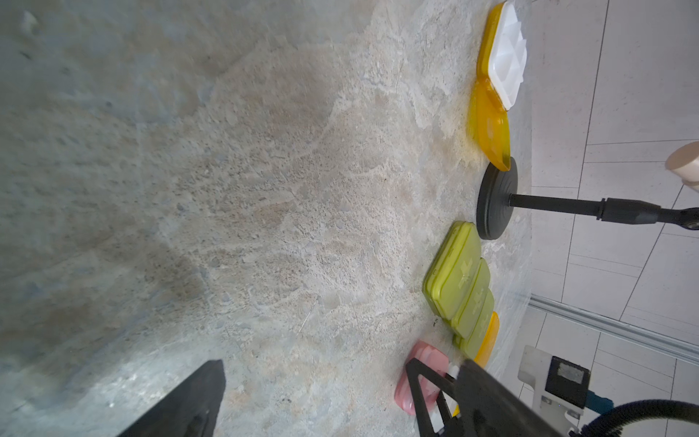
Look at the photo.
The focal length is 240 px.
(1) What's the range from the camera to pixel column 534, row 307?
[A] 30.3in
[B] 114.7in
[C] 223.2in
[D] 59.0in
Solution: [A] 30.3in
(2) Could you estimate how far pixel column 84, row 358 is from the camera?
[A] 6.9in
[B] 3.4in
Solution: [B] 3.4in
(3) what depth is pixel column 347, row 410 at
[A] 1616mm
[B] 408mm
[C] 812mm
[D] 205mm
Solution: [D] 205mm
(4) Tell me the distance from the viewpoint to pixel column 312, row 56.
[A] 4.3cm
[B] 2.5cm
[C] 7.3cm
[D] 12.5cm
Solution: [D] 12.5cm
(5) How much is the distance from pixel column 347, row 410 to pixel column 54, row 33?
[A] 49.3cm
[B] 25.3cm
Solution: [B] 25.3cm
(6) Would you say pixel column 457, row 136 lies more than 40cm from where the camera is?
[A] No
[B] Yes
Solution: [A] No
